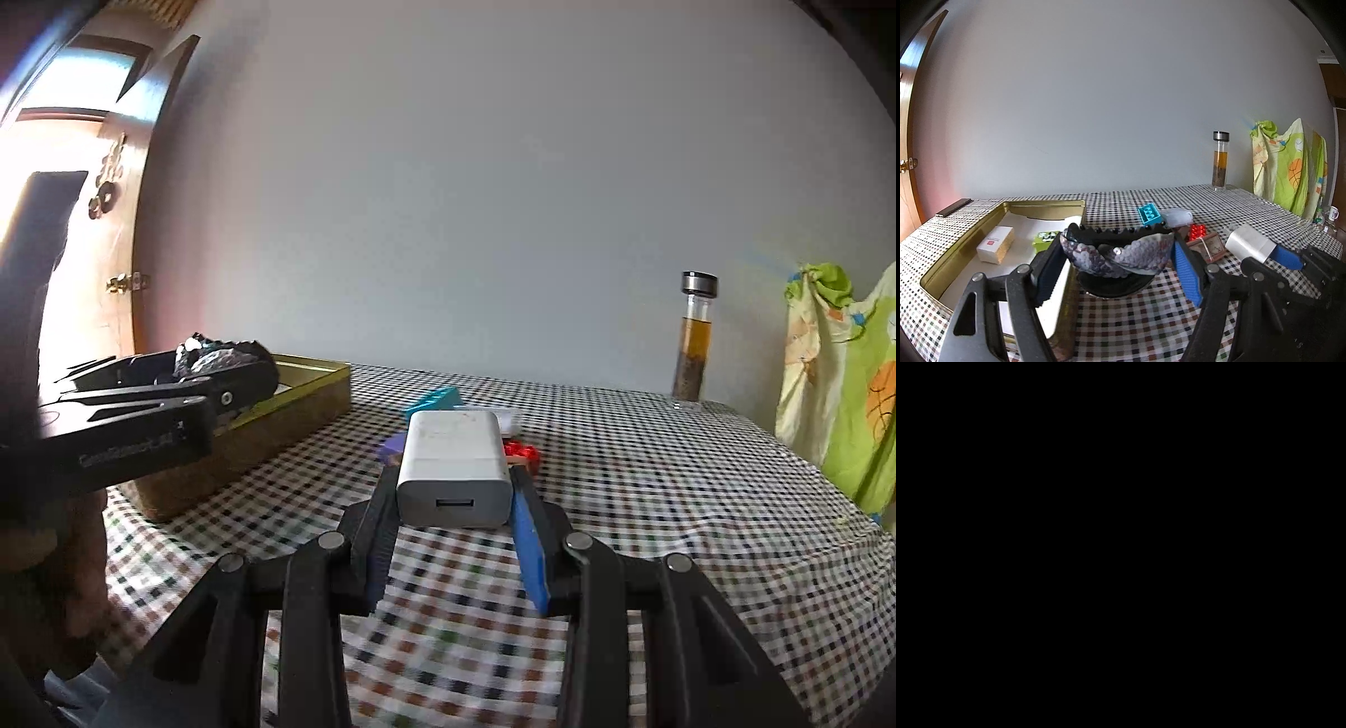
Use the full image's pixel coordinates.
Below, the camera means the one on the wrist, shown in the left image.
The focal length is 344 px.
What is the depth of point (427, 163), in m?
0.517
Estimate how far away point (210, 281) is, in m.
0.695
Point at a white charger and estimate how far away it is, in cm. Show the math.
Location: (455, 465)
Edges: (400, 469), (509, 469)
Size in pixels = 509 − 400 = 109 px
Real size ≈ 3.4 cm
Distance from the camera = focal length × real size / size in pixels = 344 × 3.4 / 109 = 10.7 cm
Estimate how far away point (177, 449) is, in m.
0.078
